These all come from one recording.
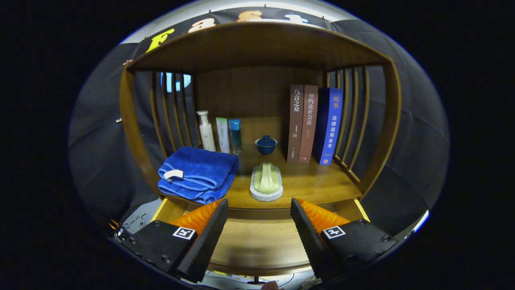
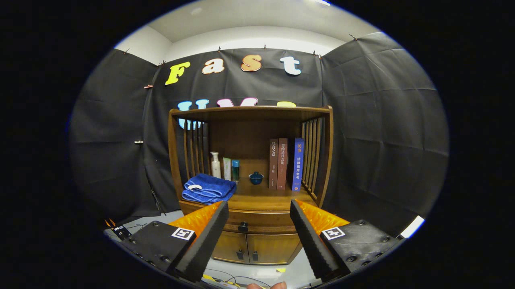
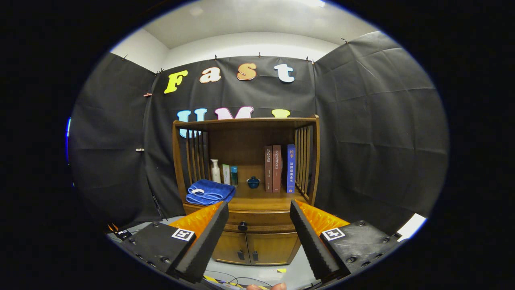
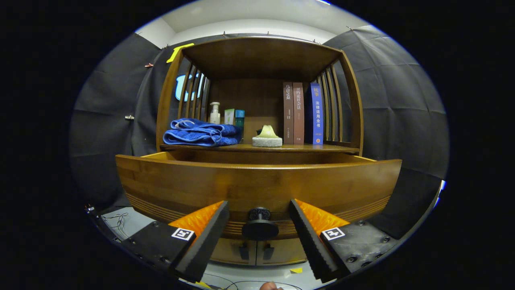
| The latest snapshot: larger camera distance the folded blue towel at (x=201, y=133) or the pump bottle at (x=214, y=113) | The pump bottle |
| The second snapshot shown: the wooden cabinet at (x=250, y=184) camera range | 0.656 m |
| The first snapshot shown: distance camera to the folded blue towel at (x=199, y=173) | 0.269 m |
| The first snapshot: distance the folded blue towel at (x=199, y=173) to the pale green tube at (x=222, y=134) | 0.209 m |
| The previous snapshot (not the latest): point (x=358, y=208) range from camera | 0.643 m |
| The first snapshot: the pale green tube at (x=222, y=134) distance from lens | 0.441 m |
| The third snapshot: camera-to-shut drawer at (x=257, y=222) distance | 0.448 m |
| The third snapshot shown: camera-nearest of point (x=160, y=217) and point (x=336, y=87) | Point (x=336, y=87) |
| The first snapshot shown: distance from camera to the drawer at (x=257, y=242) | 0.256 m |
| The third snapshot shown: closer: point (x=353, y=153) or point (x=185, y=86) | Point (x=353, y=153) |
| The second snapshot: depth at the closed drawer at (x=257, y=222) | 0.404 m |
